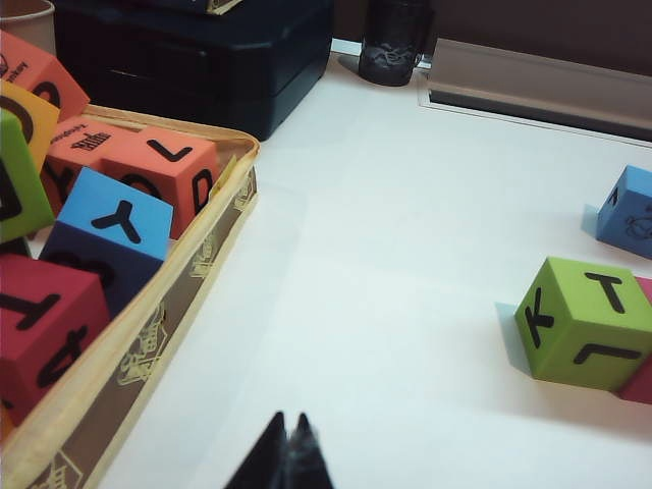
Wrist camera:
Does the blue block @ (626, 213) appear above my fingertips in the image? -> Yes.
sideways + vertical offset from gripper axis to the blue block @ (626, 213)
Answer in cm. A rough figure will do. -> Go 24 cm right and 8 cm down.
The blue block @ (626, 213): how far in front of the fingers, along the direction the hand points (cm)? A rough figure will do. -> Around 27 cm forward.
